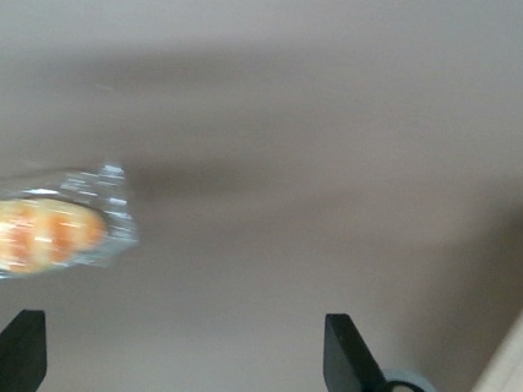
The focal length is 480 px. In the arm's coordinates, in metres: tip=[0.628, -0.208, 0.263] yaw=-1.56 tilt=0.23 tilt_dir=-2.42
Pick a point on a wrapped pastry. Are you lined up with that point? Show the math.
Wrapped pastry: at (18, 233)
Where the gripper would land: (155, 106)
Gap right in the image ≈ -0.117 m
Gap up in the image ≈ -0.095 m
Image right, in the arm's axes = (cos(yaw), sin(yaw)) = (cos(-1.56), sin(-1.56)) = (0.011, -1.000)
Image up, in the arm's axes = (-sin(yaw), cos(yaw)) = (1.000, 0.011)
Move = gap right × image right + gap up × image up = -0.117 × (0.011, -1.000) + (-0.095) × (1.000, 0.011) = (-0.096, 0.116) m
Target = tip + move = (0.628, -0.208) + (-0.096, 0.116) = (0.532, -0.092) m
Distance to move = √((-0.096)² + 0.116²) = 0.151 m
Lined up (within 0.02 m)? 0.151 ≥ 0.02, so no
